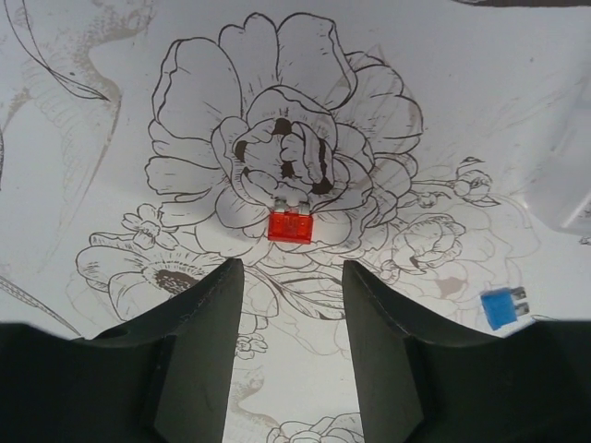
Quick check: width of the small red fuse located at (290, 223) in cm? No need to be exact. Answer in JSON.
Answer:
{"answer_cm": 2}
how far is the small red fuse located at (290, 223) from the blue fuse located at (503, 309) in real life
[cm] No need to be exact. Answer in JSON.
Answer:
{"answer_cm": 11}
